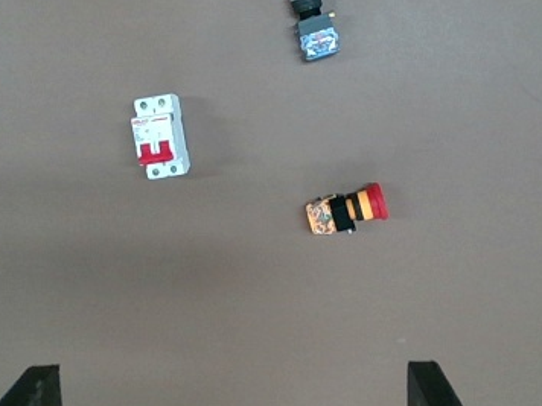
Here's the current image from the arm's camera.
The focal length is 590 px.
Measured from the camera, the point at x=12, y=394 is 13.5 centimetres away.
Seen from the camera, the point at x=242, y=405 lies at a depth of 65.2 centimetres.
The vector from the point at x=168, y=385 to the point at x=12, y=394 has a length of 53.9 centimetres.
The camera is separated from the point at x=140, y=50 by 58.2 centimetres.
Looking through the camera, the point at x=503, y=257 is about 61.5 centimetres away.
